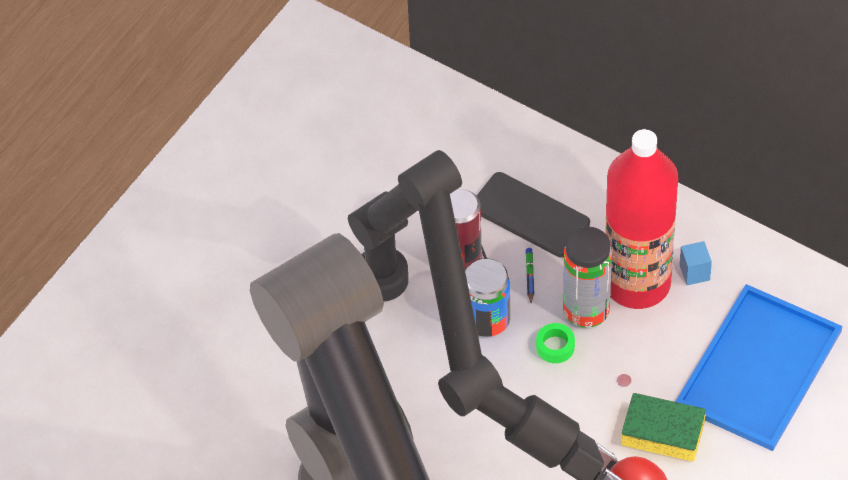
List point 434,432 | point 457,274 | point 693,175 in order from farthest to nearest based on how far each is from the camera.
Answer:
point 693,175, point 434,432, point 457,274

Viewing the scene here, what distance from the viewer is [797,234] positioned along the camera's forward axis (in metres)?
4.51

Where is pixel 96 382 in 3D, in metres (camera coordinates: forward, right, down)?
(3.907, -0.420, 0.183)

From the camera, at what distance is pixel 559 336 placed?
3.92 m

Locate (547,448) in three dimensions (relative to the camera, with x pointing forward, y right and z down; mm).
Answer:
(3594, 146, 246)

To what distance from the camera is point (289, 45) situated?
13.801ft

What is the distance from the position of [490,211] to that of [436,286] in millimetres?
439

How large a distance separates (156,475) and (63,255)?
4.443 ft

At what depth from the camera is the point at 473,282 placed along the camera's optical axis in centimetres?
385.3

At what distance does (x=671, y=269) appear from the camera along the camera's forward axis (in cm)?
392.5

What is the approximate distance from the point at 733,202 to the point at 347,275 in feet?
3.97

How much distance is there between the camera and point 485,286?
3849 millimetres

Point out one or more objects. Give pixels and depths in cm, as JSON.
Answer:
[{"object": "sponge", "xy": [663, 427], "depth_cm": 380.5}]

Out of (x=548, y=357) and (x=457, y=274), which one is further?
(x=548, y=357)

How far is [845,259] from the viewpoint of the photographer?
14.707 feet

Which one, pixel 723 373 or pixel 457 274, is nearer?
pixel 457 274

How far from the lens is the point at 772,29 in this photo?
4171 mm

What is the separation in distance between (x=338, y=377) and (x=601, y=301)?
1.689 feet
